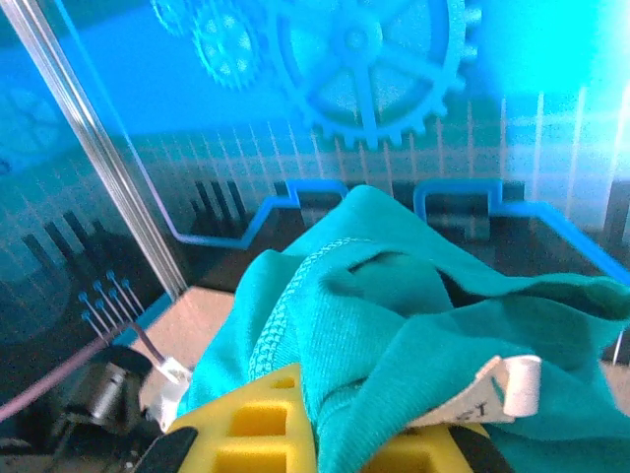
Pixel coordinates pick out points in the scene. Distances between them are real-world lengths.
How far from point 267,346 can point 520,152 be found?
462mm

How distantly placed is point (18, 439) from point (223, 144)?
0.498 meters

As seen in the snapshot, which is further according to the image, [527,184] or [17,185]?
[17,185]

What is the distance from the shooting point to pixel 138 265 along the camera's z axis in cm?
93.9

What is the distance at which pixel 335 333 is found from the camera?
77 millimetres

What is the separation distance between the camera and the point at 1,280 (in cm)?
70.2

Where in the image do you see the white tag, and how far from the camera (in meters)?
(502,389), 0.063 meters

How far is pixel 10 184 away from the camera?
70.3cm

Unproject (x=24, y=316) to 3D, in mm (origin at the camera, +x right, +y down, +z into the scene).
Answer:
(-565, 147, 736)

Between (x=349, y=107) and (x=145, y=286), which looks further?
(x=145, y=286)

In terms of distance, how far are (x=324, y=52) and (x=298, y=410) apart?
0.518 metres

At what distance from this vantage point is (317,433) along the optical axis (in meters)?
0.062

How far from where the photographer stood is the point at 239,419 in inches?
2.73

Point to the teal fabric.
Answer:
(413,296)

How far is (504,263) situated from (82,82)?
84.1 centimetres

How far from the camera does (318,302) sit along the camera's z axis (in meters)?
0.084

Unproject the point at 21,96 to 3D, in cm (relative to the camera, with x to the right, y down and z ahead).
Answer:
(-54.8, -26.8, 70.8)

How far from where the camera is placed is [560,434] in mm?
75

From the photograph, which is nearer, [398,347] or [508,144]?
[398,347]
